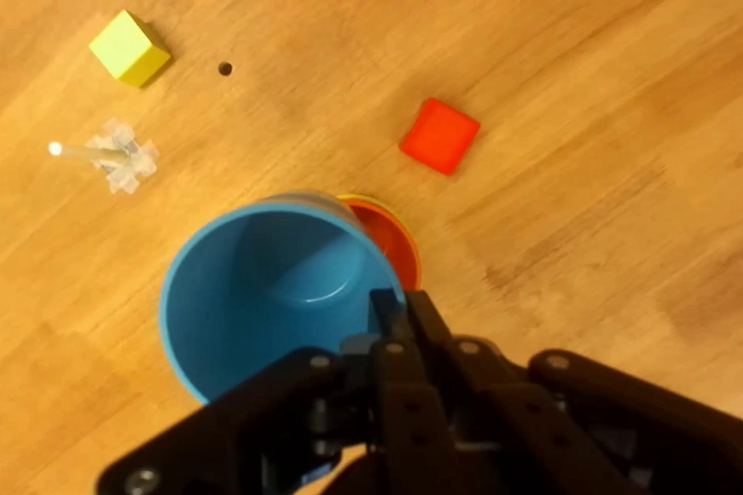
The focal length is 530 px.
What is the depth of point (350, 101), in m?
0.360
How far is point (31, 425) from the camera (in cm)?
46.4
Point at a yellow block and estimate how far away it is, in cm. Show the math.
Pixel: (129, 49)
Edge pixels: (109, 73), (151, 30)
Span in the image = sqrt((151 - 109)^2 + (73 - 30)^2) = 60 px
True span: about 3.9 cm
Distance from the camera = focal length * true span / span in the image = 530 * 3.9 / 60 = 34.5 cm
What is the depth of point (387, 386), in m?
0.105
